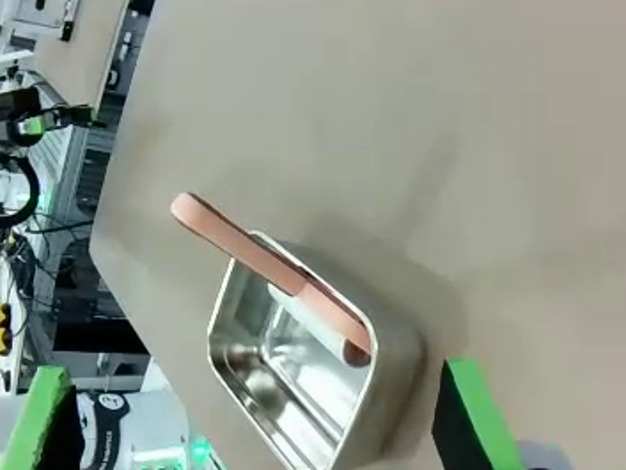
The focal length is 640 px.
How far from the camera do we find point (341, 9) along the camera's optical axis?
0.54 metres

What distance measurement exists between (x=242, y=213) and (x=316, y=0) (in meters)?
0.21

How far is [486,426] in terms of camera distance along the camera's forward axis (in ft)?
0.37

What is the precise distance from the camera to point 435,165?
432mm

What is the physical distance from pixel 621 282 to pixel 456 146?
150 millimetres

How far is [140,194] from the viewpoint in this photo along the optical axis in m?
0.83

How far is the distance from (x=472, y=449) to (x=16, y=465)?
81mm

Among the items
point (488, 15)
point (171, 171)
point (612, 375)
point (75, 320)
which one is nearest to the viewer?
point (612, 375)

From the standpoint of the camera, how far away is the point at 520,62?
0.38m

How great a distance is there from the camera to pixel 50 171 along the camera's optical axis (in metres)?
1.90

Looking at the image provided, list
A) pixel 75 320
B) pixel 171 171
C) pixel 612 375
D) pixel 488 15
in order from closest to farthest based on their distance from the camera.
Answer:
pixel 612 375 → pixel 488 15 → pixel 171 171 → pixel 75 320

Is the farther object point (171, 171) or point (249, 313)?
point (171, 171)

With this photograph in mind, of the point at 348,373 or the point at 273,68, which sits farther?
the point at 273,68

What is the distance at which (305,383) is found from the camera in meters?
0.51

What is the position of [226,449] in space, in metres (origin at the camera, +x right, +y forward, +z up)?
(-0.081, 0.593, -0.207)

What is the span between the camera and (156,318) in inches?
29.22

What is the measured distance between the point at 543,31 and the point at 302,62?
0.26m

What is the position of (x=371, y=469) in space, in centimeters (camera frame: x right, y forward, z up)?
(4.4, 44.1, -16.8)

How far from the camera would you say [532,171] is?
370mm

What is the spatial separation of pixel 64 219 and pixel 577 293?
1787mm

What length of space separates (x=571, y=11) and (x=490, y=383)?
0.756 feet

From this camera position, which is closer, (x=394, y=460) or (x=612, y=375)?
(x=612, y=375)

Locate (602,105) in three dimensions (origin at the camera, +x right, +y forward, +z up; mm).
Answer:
(164, 335, 72)
